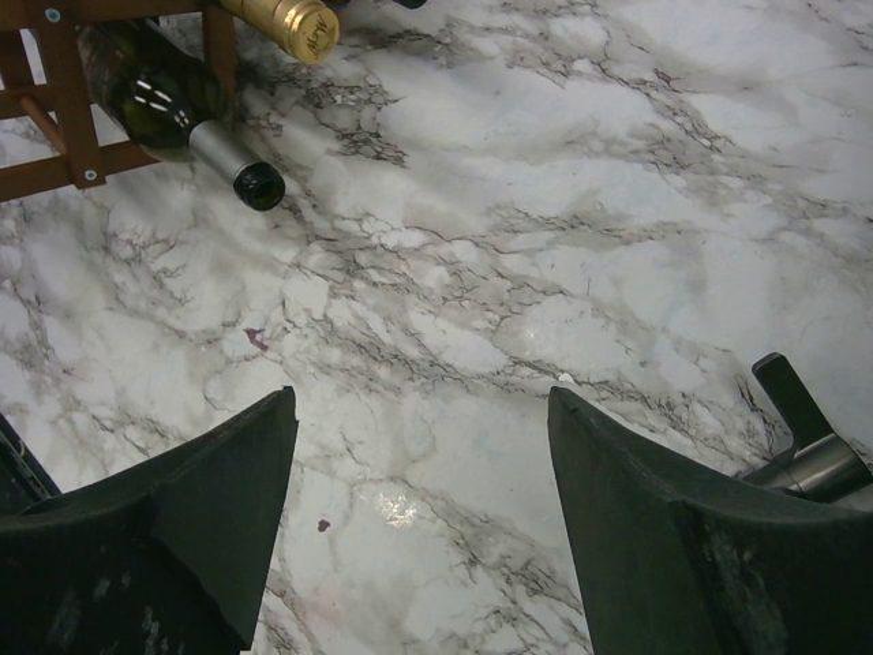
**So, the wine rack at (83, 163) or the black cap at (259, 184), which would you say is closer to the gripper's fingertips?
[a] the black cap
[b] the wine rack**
a

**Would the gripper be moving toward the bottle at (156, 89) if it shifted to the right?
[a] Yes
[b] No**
b

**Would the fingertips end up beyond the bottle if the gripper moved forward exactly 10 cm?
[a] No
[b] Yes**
a

